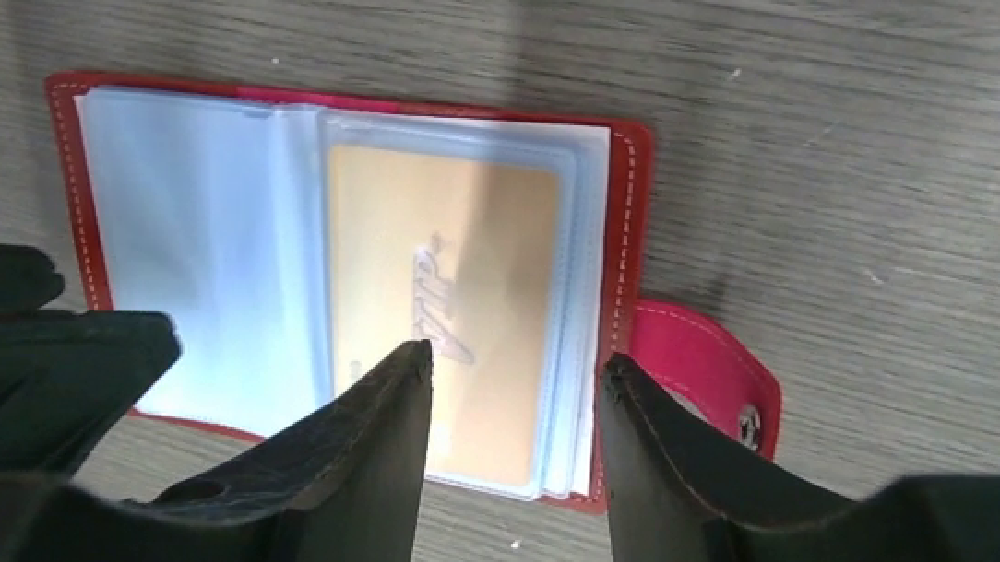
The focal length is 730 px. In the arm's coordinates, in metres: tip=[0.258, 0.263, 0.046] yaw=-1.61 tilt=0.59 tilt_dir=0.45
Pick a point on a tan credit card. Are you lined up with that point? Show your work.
Tan credit card: pixel (441, 242)
Going straight down, the gripper lands at: (540, 325)
Offset right in the picture: about -0.024 m
Offset up in the picture: about 0.018 m
Picture right, in the arm's axes = (cos(yaw), sin(yaw)) = (cos(-1.61), sin(-1.61)) = (-0.039, -0.999)
Picture up, in the arm's axes = (-sin(yaw), cos(yaw)) = (0.999, -0.039)
Move = offset right * picture right + offset up * picture up = -0.024 * (-0.039, -0.999) + 0.018 * (0.999, -0.039) = (0.019, 0.023) m
Goal = tip + move = (0.258, 0.263) + (0.019, 0.023) = (0.277, 0.286) m
Length of the move = sqrt(0.019^2 + 0.023^2) = 0.030 m
Lined up (within 0.02 m)? 0.030 >= 0.02, so no
